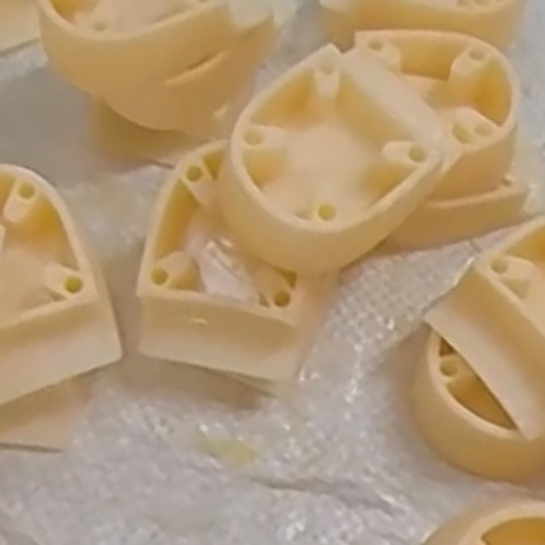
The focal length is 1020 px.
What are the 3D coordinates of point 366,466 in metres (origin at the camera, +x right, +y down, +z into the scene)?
(0.026, 0.054, 0.286)

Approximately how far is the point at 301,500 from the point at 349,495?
13 millimetres

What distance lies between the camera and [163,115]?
0.314 m

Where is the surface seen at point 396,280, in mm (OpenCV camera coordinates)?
(38, 2, 312)

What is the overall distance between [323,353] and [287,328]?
1.34 inches

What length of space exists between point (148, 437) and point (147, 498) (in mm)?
17

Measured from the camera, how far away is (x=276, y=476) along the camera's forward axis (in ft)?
0.941

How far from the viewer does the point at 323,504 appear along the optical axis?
0.283m

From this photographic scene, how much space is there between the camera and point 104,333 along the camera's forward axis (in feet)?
0.922

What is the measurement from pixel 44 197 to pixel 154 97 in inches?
1.89

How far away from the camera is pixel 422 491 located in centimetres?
28.5

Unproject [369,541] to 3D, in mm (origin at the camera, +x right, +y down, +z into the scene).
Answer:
(26, 72, 279)

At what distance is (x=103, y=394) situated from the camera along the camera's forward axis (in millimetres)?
298

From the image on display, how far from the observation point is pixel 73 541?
0.915ft

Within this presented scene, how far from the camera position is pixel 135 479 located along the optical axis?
28.7 centimetres

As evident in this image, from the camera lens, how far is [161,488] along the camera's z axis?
286mm

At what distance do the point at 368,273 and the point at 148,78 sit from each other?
0.089 m
